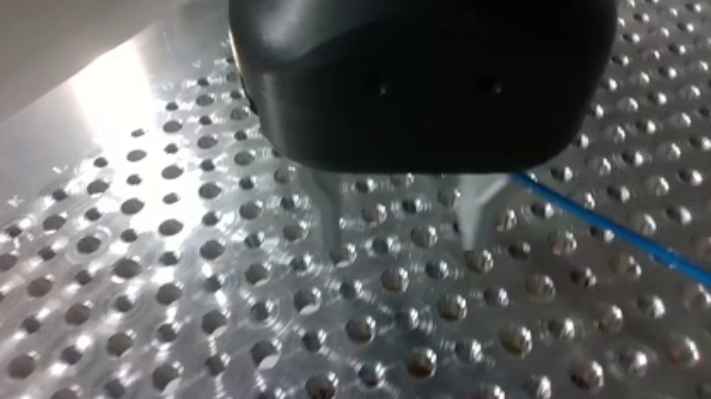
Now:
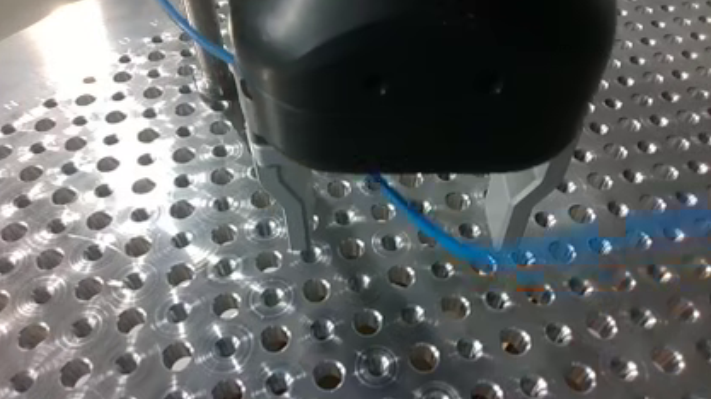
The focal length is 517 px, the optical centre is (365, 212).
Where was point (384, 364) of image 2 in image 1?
[567, 325]
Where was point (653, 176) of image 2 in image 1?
out of view
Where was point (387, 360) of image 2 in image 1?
[569, 321]
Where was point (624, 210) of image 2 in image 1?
out of view
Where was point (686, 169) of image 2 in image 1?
out of view
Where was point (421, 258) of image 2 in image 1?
[576, 223]
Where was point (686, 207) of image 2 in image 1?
out of view
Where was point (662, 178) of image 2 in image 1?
out of view
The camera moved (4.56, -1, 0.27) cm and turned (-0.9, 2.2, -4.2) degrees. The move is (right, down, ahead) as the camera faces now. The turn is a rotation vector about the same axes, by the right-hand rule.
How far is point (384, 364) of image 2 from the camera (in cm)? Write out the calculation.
Match in image 1: (567, 325)
Lens distortion: small
Without the rotation = (567, 325) rotated by (0.9, -2.2, 4.2) degrees = (535, 329)
Shift in x = 535 − 384 = 151 px
Pixels from centre = 535 − 365 = 170 px
Depth = (focal length × move right − pixels from centre × move ahead) ÷ shift = (517 × 4.56 − 170 × 0.27) ÷ 151 = (2357.52 − 45.9) ÷ 151 = 2311.62 ÷ 151 = 15.3 cm
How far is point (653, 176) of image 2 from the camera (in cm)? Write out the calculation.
Match in image 1: out of view, so can't triangulate
Depth by eye ≈ 20.4 cm
